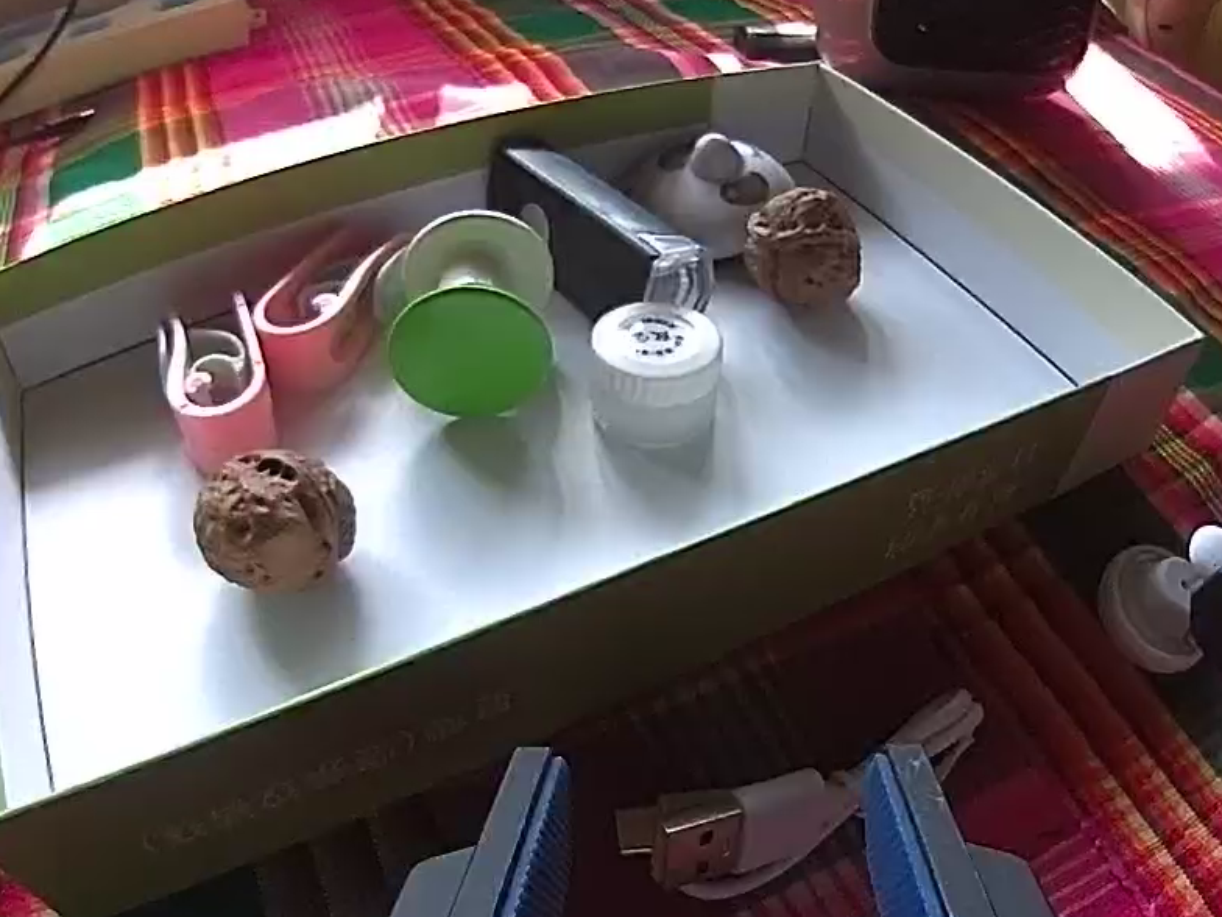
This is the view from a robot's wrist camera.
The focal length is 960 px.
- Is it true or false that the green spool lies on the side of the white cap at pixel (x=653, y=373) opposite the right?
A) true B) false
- A
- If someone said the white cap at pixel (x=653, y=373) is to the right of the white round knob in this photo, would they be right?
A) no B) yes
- A
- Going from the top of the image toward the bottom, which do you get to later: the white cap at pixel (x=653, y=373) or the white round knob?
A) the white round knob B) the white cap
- A
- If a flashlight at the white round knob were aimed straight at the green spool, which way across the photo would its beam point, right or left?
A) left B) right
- A
